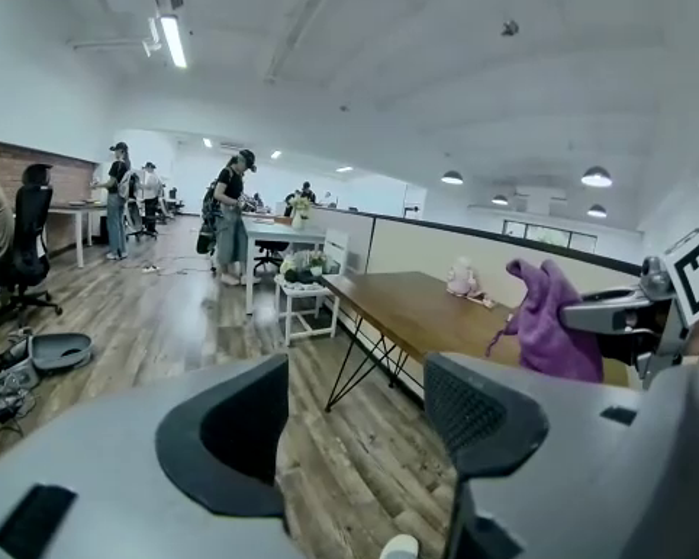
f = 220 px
the depth at pixel x=453, y=254 (metres)?
Answer: Around 1.01 m.
please estimate depth for pixel x=369, y=347
(in metres)
Answer: Around 1.53 m.
Depth estimate for pixel x=450, y=157, please. (in metres)
Answer: Around 4.90 m.
how far between pixel x=450, y=157 and pixel x=454, y=141
(in metres)
Answer: Around 0.66 m.
Going by depth from the camera, is pixel x=315, y=60 the nearer one relative to pixel x=154, y=276? Reply YES or NO.
Answer: NO.
Estimate the real-world distance between pixel x=315, y=60 and pixel x=209, y=280. (in metres)
Answer: Around 3.74 m.
